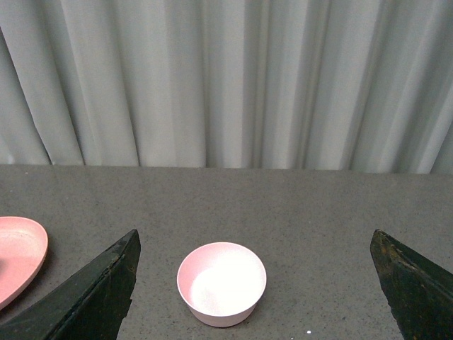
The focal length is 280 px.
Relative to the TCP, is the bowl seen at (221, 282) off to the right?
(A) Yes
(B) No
B
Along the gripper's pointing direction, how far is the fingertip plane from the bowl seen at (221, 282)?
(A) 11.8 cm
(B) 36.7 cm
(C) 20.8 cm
C
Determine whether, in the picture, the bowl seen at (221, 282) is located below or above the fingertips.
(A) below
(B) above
A
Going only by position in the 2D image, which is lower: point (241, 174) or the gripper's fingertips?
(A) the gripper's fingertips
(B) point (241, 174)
A
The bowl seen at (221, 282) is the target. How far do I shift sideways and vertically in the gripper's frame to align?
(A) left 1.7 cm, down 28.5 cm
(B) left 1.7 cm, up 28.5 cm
A
